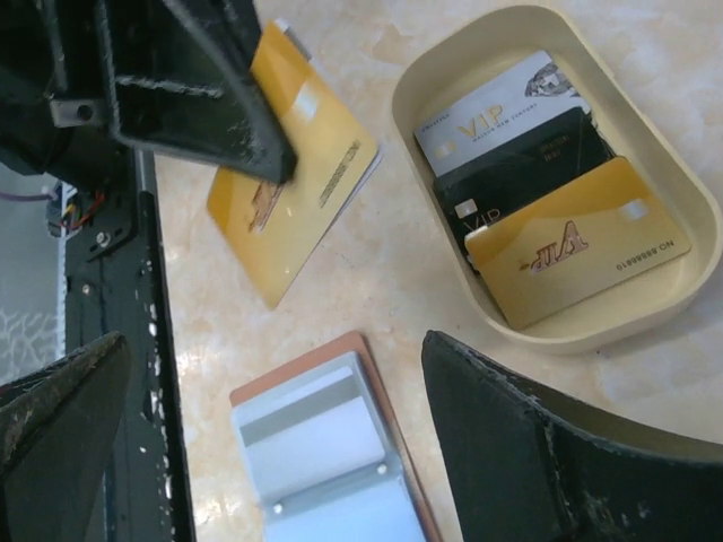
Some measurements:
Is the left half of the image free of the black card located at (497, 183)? Yes
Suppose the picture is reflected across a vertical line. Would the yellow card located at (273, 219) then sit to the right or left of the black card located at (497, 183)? Right
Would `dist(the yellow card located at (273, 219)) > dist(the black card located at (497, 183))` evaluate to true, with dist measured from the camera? No
